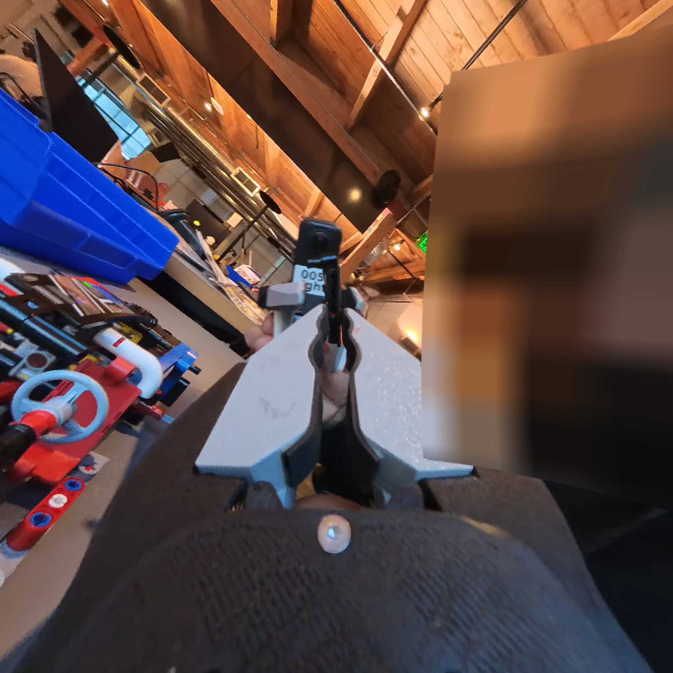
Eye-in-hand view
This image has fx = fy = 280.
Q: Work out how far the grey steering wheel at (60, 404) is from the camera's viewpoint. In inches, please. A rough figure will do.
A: About 3 inches.
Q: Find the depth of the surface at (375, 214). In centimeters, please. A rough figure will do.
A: The camera is 401 centimeters from the surface at (375, 214).
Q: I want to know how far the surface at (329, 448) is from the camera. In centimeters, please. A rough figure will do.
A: It's roughly 39 centimeters from the lens.
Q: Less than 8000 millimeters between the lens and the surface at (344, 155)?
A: yes
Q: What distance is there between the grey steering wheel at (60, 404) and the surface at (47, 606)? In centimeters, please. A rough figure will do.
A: Somewhere around 6 centimeters.
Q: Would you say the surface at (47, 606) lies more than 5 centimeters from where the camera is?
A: yes
